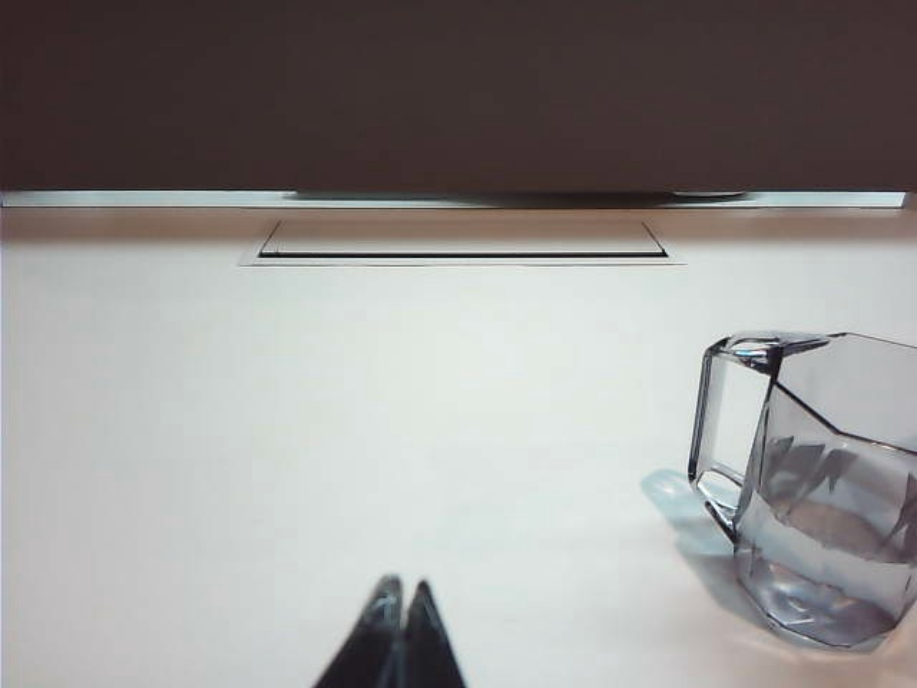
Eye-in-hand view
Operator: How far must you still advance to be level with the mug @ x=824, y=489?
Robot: The axial distance from the jaws to the mug @ x=824, y=489 is 10.8 cm.
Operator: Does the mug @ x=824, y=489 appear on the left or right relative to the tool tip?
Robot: To grasp the mug @ x=824, y=489, the jaws have to slide right.
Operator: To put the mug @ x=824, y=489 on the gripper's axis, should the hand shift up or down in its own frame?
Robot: In the end effector's frame, the vertical direction toward the mug @ x=824, y=489 is down.
